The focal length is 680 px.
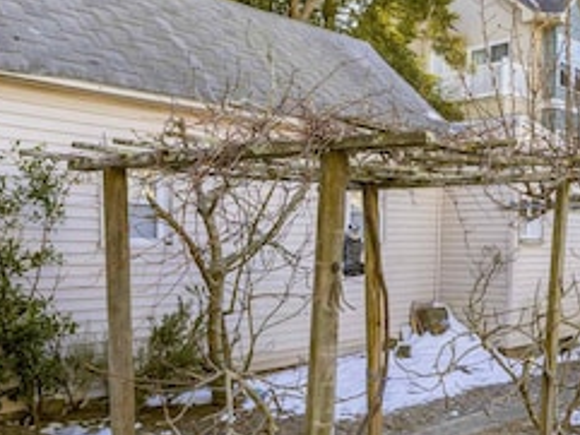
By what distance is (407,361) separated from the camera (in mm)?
9475

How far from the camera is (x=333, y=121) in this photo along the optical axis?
2.49 metres

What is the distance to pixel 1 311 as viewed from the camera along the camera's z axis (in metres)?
6.43

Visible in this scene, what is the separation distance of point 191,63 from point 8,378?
4408 millimetres

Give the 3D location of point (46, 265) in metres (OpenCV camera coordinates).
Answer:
(-2.38, 0.52, 7.28)

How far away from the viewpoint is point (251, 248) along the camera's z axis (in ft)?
11.2

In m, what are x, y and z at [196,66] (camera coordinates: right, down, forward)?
(-1.10, -1.85, 9.11)

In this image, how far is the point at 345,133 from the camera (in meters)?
2.50

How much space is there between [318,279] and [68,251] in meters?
5.55

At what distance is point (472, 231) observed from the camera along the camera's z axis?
36.8ft

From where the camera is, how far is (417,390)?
315 inches

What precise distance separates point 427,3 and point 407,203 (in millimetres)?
7900

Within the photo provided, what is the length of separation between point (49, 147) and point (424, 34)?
1216cm

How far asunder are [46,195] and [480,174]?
15.0 feet

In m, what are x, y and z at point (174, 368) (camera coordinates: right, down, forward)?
(-1.20, 1.65, 7.46)

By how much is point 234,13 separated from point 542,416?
9240mm

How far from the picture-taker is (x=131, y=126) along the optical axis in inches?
320

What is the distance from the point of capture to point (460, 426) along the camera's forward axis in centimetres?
650
